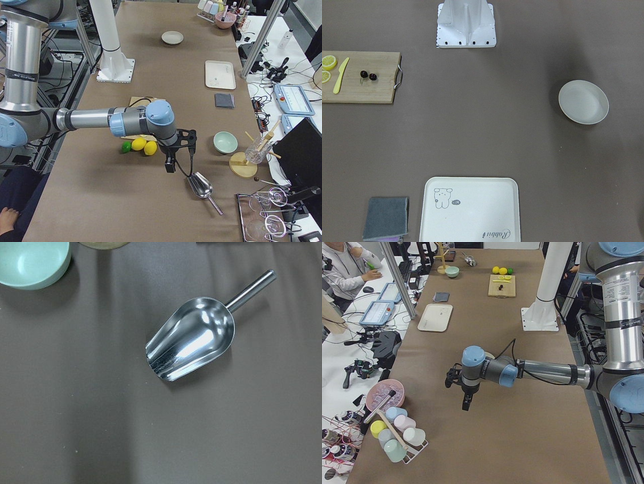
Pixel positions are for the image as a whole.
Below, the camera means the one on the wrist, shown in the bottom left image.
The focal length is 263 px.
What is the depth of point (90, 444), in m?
0.40
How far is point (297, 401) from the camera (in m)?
0.42
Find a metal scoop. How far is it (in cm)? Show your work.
Pixel: (191, 338)
Opposite edges: (198, 297), (229, 346)
Apparent size = sqrt((229 - 198)^2 + (346 - 297)^2) = 58 px
Actual size: about 8.9 cm
Depth = focal length * actual size / apparent size = 263 * 8.9 / 58 = 40.4 cm
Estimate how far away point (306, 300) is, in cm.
46.2
